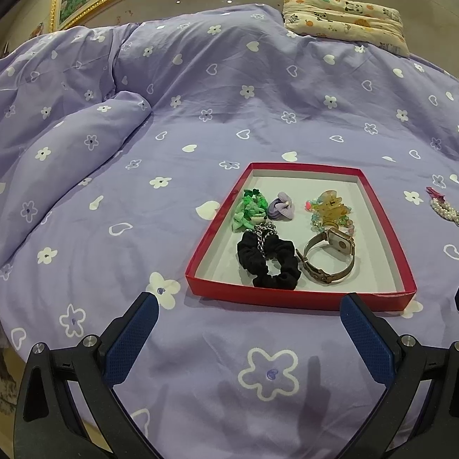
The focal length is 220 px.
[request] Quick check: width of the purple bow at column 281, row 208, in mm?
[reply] 35 millimeters
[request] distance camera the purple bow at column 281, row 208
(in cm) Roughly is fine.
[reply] 29 centimeters
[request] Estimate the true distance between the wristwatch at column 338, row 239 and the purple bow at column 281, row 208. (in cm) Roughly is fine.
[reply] 10 centimeters
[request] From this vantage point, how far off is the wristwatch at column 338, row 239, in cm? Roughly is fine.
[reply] 23 centimeters
